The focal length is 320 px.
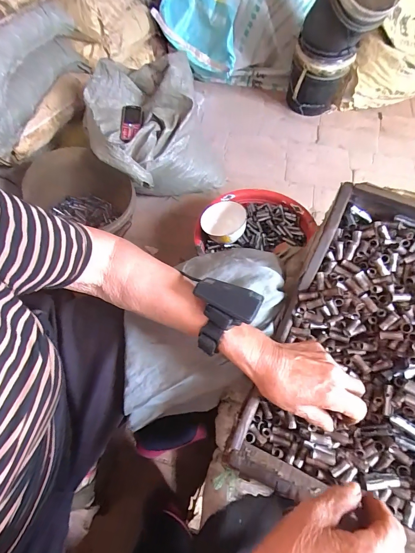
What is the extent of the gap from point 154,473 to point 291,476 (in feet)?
1.66

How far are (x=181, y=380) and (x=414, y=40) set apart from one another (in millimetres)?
1598

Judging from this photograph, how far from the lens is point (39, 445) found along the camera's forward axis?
0.33m

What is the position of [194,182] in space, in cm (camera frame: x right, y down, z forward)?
(-4.3, -31.0, 104.5)

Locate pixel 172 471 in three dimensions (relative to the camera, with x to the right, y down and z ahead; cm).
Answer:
(-8.2, 45.7, 74.5)

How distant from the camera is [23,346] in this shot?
294 mm

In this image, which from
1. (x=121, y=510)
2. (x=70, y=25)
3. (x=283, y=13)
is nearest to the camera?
(x=121, y=510)

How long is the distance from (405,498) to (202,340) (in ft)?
0.94

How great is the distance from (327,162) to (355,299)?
0.94 m

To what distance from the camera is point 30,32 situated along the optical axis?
0.78 meters

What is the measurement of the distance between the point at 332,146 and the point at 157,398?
1.18 m

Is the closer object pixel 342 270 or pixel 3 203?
pixel 3 203

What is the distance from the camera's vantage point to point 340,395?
331mm

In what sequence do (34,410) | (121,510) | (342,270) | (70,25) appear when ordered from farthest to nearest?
(70,25)
(121,510)
(342,270)
(34,410)

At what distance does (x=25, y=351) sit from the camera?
295 mm

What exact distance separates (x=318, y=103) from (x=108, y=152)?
3.263ft

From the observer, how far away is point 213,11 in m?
1.08

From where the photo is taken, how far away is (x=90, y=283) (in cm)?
36.4

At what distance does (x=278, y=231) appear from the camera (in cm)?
94.7

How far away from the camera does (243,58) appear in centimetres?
125.6

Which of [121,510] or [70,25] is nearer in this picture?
[121,510]

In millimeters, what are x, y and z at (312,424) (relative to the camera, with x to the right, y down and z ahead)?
(122, 172, 369)

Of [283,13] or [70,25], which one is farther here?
[283,13]
